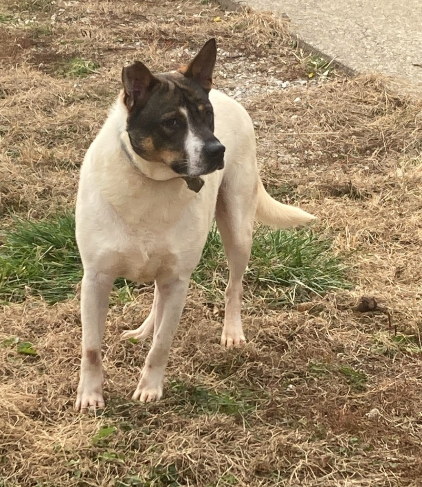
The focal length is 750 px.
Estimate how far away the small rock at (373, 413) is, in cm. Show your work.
Edges: (365, 415), (379, 411)
True size ≈ 6.4 cm
Apparent size = √((379 − 365)² + (415 − 411)²) = 15 px
Distance from the camera = focal length × true size ÷ apparent size = 750 × 6.4 ÷ 15 = 320.0 cm
